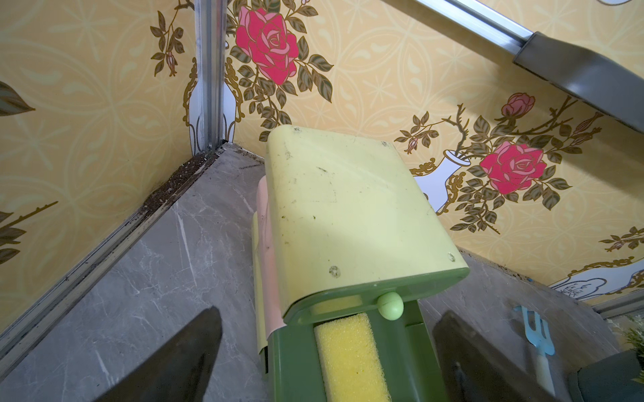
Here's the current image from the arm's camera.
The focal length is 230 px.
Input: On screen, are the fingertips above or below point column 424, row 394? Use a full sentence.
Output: The fingertips appear above point column 424, row 394 in the frame.
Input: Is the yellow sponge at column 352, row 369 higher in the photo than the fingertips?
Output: No.
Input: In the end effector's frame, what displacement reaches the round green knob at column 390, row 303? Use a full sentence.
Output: The gripper should go 61 mm right, 88 mm down and 79 mm forward.
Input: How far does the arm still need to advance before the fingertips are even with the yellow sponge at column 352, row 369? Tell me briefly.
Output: Roughly 77 mm.
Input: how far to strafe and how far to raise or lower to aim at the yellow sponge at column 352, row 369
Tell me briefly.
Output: 32 mm right and 184 mm down in the gripper frame.
